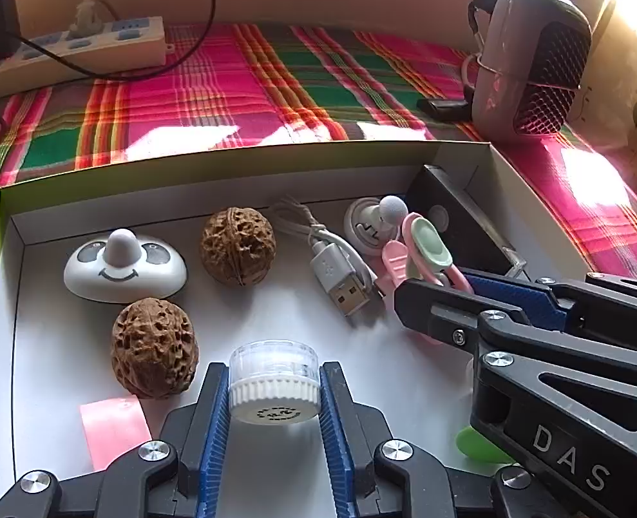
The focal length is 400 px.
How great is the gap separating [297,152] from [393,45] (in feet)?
1.097

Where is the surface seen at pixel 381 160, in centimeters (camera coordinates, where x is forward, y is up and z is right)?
(18.3, 4.7, 3.0)

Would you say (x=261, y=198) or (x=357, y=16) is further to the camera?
(x=357, y=16)

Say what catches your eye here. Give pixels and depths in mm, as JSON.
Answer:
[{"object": "white tray", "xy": [6, 352], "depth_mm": 104}, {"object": "ribbed white cap", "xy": [273, 384], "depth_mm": 102}]

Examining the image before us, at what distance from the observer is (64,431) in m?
0.100

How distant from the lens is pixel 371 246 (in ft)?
0.545

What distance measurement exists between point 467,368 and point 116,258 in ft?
0.449

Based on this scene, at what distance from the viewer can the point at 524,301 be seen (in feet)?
0.424

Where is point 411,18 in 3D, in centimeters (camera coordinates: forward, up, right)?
(42.8, 30.3, 12.5)

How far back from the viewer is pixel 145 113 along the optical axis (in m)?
0.225

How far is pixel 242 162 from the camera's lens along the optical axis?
0.157m

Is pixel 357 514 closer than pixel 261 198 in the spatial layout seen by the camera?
Yes

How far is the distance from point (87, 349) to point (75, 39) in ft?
0.920

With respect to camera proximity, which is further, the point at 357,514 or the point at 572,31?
the point at 572,31

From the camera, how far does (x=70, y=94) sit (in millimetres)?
232

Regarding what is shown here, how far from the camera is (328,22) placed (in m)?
0.411

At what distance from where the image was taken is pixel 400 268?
153 mm

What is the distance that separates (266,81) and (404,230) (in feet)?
0.629
